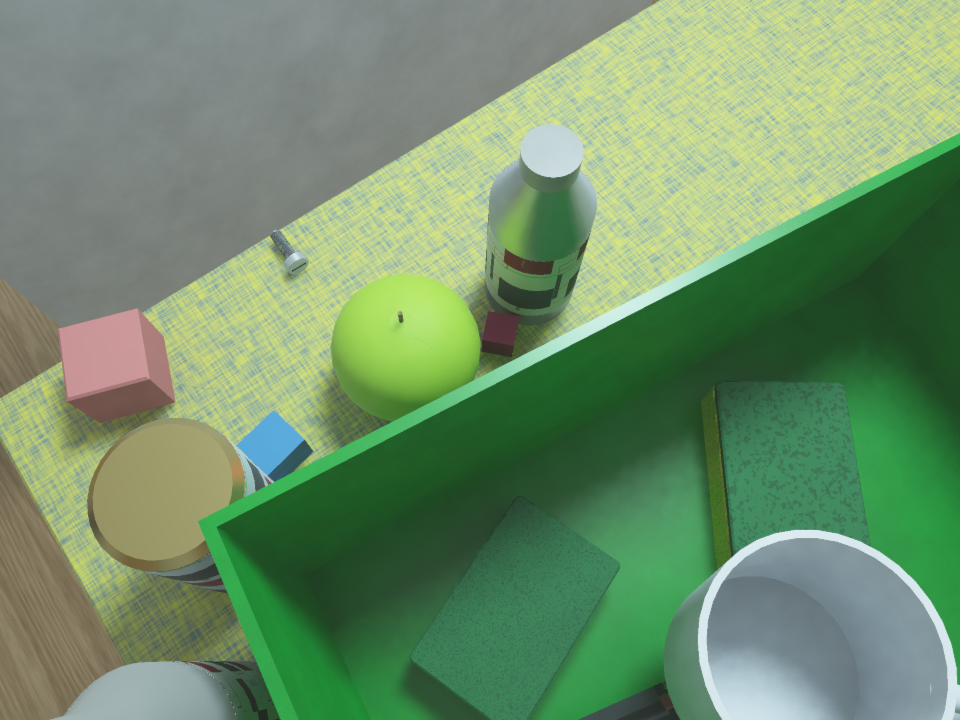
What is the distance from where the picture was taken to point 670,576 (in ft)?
1.44

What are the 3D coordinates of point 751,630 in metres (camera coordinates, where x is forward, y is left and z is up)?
(0.360, -0.125, -0.124)

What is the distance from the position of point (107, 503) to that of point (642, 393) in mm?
297

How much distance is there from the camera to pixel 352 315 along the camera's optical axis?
0.42 meters

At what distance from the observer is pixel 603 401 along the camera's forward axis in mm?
437

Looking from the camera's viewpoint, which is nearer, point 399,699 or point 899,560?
point 399,699

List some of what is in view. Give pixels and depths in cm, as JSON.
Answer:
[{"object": "sponge", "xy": [780, 462], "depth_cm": 42.8}, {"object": "can", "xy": [168, 497], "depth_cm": 32.9}]

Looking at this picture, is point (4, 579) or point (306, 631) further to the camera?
point (4, 579)

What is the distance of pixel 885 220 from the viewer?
1.312 feet

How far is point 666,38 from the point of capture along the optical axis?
1.896ft

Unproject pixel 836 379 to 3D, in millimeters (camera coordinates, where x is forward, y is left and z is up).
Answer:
(481, -219, -12)

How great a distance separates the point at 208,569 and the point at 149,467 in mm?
52

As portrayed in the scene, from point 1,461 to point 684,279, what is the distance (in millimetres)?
1287

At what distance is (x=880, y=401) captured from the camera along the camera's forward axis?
477 mm

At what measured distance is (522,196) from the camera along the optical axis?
387 millimetres

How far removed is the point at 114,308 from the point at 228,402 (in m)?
0.55

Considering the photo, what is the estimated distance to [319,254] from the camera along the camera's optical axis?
20.01 inches

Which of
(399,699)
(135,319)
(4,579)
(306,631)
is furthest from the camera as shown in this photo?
(4,579)
